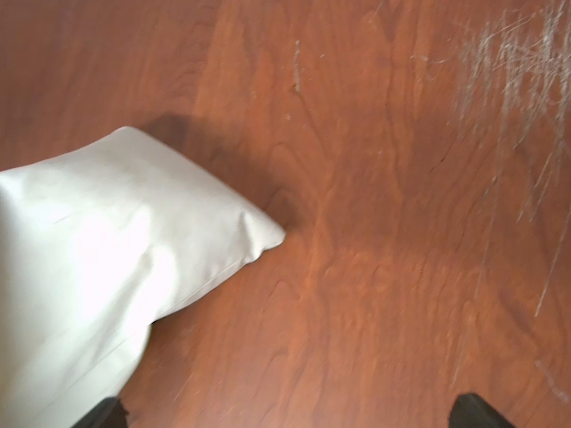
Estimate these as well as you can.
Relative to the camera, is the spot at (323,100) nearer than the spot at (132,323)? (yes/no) No.
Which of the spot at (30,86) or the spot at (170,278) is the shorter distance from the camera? spot at (170,278)
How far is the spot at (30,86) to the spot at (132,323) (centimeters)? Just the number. 35.2
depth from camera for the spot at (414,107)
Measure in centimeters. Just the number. 29.9
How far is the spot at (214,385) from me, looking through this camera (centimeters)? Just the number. 27.7
